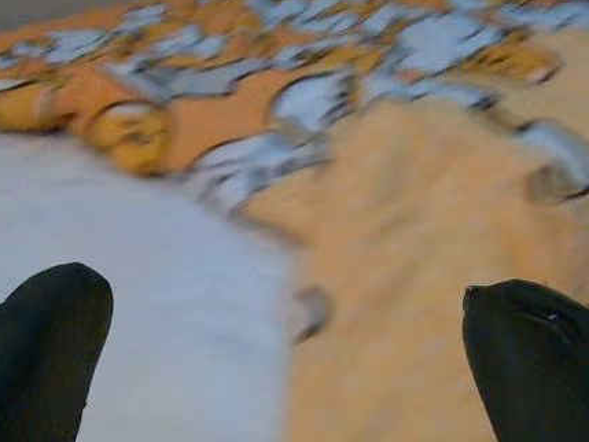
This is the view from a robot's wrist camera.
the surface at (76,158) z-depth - 611 millimeters
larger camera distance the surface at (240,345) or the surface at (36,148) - The surface at (36,148)
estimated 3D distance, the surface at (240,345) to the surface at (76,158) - 364 millimeters
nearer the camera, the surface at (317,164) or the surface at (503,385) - The surface at (503,385)
